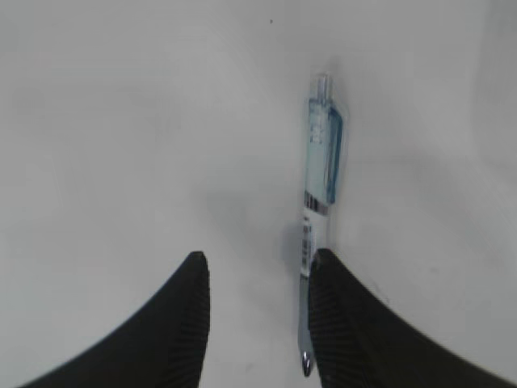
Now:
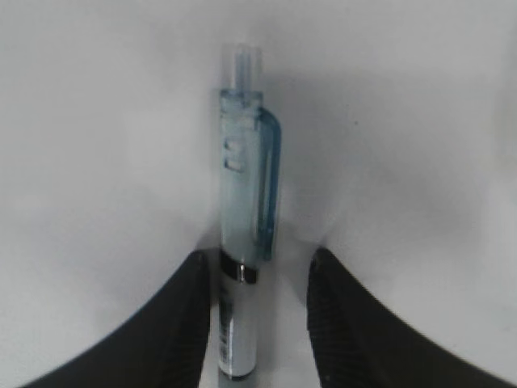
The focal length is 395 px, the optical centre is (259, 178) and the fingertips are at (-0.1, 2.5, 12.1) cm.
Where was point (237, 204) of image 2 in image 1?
[316, 164]
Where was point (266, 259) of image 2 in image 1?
[332, 201]
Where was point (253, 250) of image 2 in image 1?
[325, 193]
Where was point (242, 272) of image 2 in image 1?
[318, 207]
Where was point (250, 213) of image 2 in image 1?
[324, 170]
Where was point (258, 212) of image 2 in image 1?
[328, 171]
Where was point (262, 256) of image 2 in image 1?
[329, 199]
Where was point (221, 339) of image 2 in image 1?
[303, 251]
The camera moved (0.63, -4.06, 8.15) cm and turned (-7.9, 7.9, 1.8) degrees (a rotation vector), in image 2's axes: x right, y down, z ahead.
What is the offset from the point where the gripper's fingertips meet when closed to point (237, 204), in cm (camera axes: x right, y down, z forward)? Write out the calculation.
Match in image 1: (316, 164)
Lens distortion: small
Corrected for the turn = (316, 164) rotated by (7.9, -7.9, -1.8) degrees = (260, 108)
Disparity in y = 108 - 204 = -96 px
Pixels from centre = 108 - 178 = -70 px
Depth = (focal length * move down - pixels from centre * move ahead) / disparity = (395 * (-4.06) - (-70) * 8.15) / (-96) = (-1603.7 - (-570.5)) / (-96) = -1033.2 / (-96) = 10.8 cm
Right of the camera = (x - centre x) * depth / focal length = (237 - 259) * 10.8 / 395 = -0.6 cm
Down from the camera = (y - centre y) * depth / focal length = (204 - 178) * 10.8 / 395 = 0.7 cm
From the fingertips = (right, down, depth) - fingertips = (-0.6, 0.7, 10.8) - (-0.1, 2.5, 12.1) = (-0.5, -1.8, -1.3) cm
If I closed now, would that point be between the fingertips? no
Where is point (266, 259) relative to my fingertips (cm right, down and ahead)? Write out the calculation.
Match in image 1: (332, 201)
Lens distortion: small
Corrected for the turn = (332, 201) rotated by (7.9, -7.9, -1.8) degrees = (277, 145)
Disparity in y = 145 - 259 = -114 px
Pixels from centre = 145 - 178 = -33 px
Depth = (focal length * move down - pixels from centre * move ahead) / disparity = (395 * (-4.06) - (-33) * 8.15) / (-114) = (-1603.7 - (-268.95)) / (-114) = -1334.75 / (-114) = 11.7 cm
Right of the camera = (x - centre x) * depth / focal length = (266 - 259) * 11.7 / 395 = 0.2 cm
Down from the camera = (y - centre y) * depth / focal length = (259 - 178) * 11.7 / 395 = 2.4 cm
From the fingertips = (right, down, depth) - fingertips = (0.2, 2.4, 11.7) - (-0.1, 2.5, 12.1) = (0.3, -0.1, -0.4) cm
If I closed now, would that point be between the fingertips? yes
